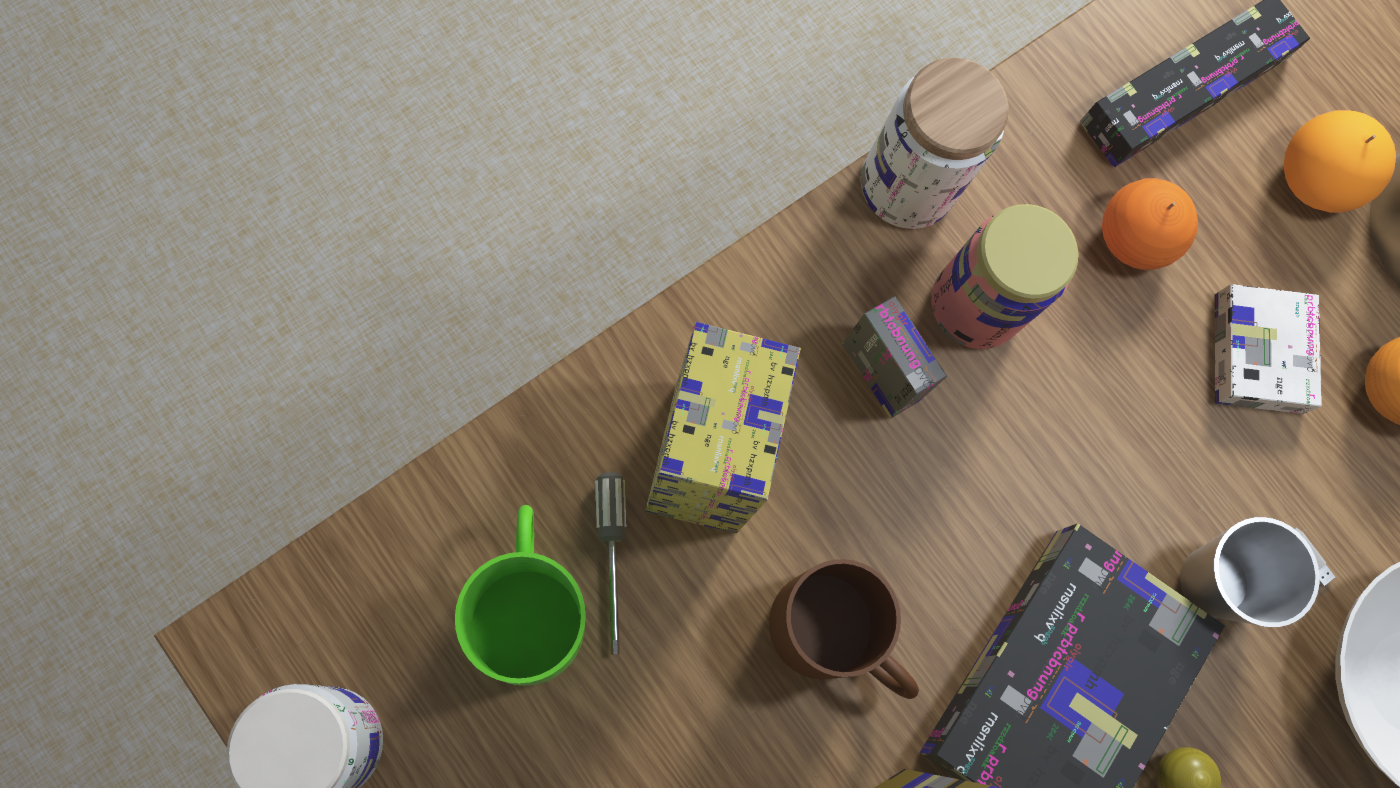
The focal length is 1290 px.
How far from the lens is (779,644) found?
89.5 centimetres

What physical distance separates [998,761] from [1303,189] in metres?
0.51

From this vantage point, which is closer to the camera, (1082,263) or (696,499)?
(696,499)

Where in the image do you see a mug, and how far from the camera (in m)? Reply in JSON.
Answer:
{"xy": [840, 625], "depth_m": 0.926}

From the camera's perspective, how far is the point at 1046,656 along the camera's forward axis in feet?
2.93

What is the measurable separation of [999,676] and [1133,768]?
0.11 m

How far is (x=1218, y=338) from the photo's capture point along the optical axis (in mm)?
1003

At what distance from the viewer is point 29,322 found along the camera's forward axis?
1.80 m

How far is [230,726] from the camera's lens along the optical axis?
87.6cm

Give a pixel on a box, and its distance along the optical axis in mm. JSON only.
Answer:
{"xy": [893, 357], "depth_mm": 899}

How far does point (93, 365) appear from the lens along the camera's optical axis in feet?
5.87

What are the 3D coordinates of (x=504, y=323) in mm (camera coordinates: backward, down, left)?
(-1859, -102, 283)

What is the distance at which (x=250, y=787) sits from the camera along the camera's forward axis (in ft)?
2.44

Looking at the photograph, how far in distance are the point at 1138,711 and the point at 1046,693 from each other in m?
0.07

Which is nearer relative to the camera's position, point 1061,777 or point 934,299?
point 1061,777

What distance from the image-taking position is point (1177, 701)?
89.5 centimetres

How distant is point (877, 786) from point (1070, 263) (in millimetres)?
387

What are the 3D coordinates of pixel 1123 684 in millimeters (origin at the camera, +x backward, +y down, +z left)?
(-895, 202, -295)
